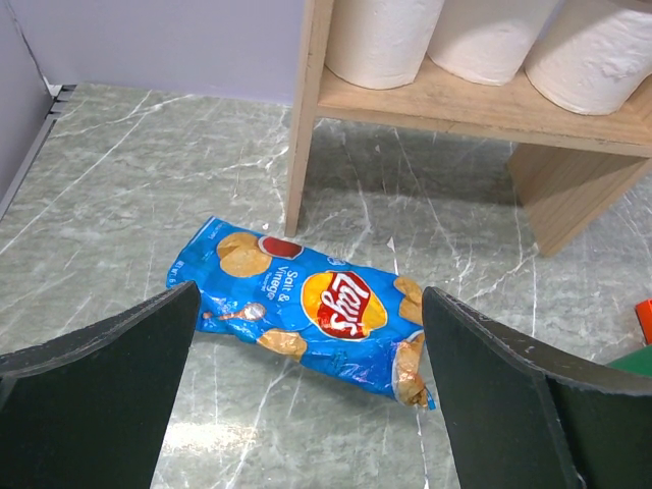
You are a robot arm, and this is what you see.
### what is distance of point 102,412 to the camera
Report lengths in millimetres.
86 millimetres

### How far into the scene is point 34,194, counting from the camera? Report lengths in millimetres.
518 millimetres

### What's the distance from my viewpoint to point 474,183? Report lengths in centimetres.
66.1 centimetres

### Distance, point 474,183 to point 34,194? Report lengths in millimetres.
648 millimetres

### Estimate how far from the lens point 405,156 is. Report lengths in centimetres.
67.3 centimetres

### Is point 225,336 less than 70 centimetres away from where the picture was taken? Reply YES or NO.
YES

